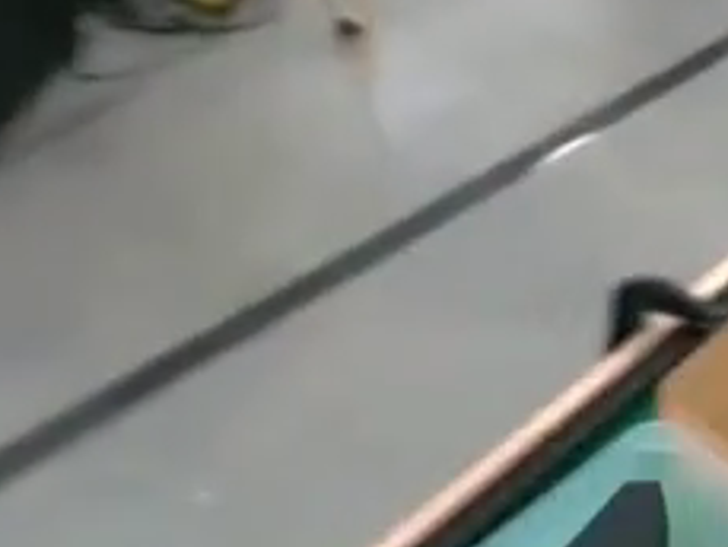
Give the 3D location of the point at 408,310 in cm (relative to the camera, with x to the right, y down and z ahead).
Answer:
(9.3, 7.2, 205.1)

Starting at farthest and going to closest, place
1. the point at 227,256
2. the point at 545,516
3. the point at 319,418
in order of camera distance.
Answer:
the point at 227,256
the point at 319,418
the point at 545,516

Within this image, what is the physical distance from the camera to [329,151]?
8.290 feet

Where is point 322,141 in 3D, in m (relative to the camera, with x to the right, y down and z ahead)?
(-0.082, -0.308, 2.553)

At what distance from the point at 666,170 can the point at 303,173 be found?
32.52 inches

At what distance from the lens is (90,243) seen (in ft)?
7.676

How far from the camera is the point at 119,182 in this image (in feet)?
8.195

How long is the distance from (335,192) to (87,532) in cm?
94.9

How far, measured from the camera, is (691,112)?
2.504 meters

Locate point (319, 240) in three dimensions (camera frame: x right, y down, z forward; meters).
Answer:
(-0.081, -0.068, 2.260)

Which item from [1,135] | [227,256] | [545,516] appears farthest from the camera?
[1,135]

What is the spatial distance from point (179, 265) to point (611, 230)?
89.4 cm

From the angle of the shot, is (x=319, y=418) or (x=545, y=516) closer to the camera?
(x=545, y=516)

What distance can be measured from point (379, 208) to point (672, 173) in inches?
26.28

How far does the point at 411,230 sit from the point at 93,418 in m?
0.733

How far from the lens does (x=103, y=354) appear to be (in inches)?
81.23

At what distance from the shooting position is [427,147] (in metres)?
2.490

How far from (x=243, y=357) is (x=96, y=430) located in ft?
0.909

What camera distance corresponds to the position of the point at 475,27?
2.926 meters

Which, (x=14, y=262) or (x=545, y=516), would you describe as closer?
(x=545, y=516)

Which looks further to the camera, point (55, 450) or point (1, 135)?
point (1, 135)

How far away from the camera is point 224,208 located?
2386mm

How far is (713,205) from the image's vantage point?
2207mm
